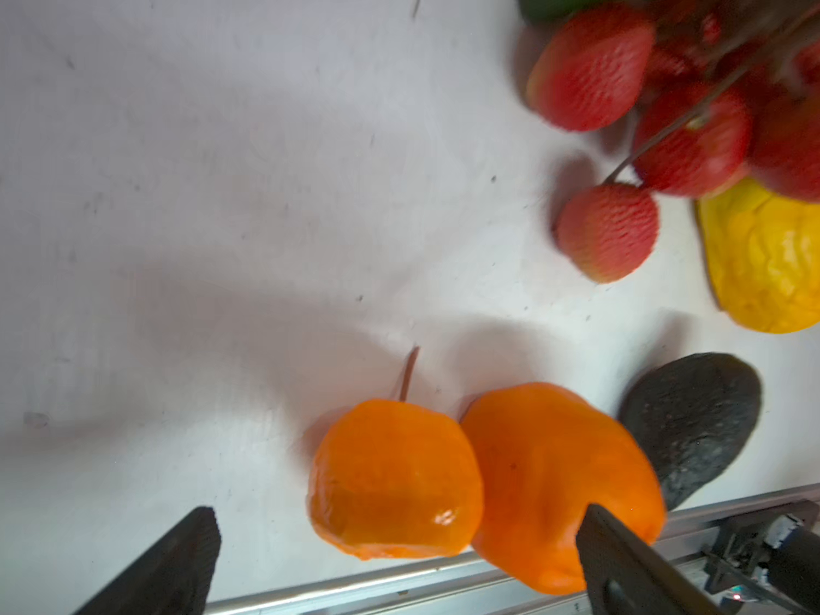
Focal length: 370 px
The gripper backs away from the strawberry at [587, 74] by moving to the left.
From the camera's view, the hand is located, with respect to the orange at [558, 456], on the left.
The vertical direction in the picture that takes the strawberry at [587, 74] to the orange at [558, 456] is down.
